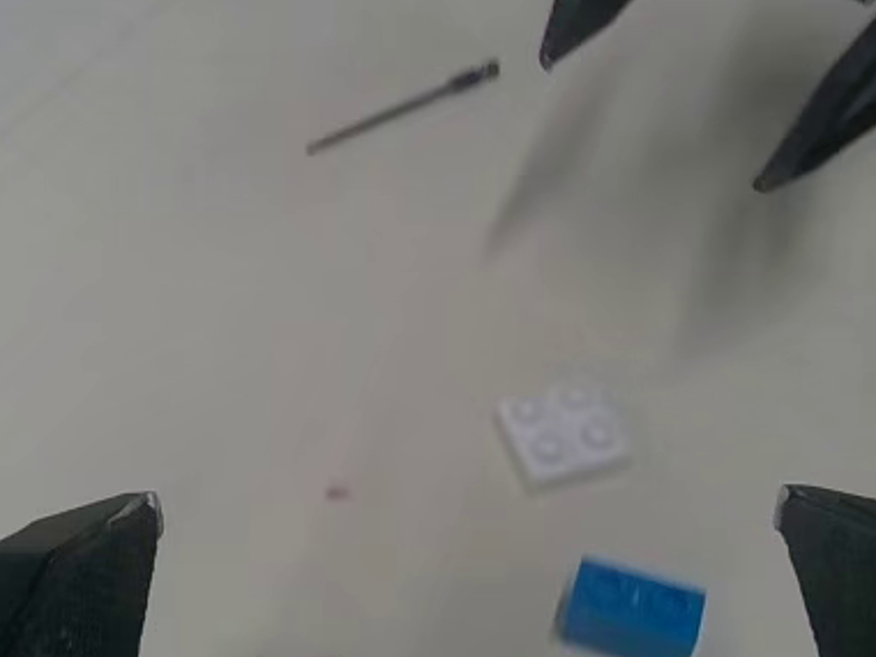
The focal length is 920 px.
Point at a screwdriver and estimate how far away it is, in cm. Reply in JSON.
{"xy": [471, 77], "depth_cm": 41.1}
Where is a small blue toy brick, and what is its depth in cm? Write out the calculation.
Pixel: (630, 616)
Edges: (569, 595), (697, 635)
Span in pixels = √((697 - 569)² + (635 - 595)²) = 134 px
Real span ≈ 3.2 cm
Depth = focal length × real span / span in pixels = 920 × 3.2 / 134 = 22.0 cm
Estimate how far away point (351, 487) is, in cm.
27.2
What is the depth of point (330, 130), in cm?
39.4
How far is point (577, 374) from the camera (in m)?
0.29
